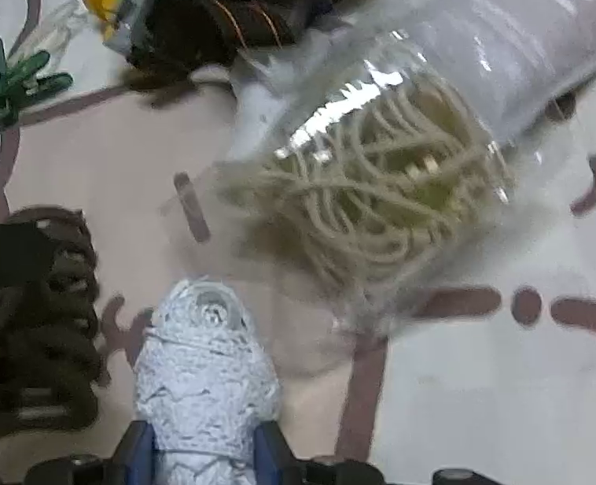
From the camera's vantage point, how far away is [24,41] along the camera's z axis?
30.4 centimetres

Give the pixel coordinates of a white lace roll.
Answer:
(204,365)

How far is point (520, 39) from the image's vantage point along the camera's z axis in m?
0.217

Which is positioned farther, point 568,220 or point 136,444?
point 568,220

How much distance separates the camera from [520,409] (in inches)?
7.14

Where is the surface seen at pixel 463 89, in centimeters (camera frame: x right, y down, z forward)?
(6.4, -5.8, 21.2)

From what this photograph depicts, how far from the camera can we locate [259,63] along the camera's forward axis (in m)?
0.214

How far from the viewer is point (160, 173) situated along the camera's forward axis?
242mm

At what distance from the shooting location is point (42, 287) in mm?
186

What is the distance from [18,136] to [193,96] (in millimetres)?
93

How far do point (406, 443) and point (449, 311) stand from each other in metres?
0.048

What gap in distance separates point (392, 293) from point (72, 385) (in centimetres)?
11.6

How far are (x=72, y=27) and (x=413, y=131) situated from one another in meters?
0.219

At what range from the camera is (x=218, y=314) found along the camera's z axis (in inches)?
6.05

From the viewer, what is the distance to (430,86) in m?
0.181

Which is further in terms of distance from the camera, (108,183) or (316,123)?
(108,183)

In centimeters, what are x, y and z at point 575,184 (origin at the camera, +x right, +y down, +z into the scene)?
(10.9, -2.4, 21.2)

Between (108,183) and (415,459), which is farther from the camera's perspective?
(108,183)
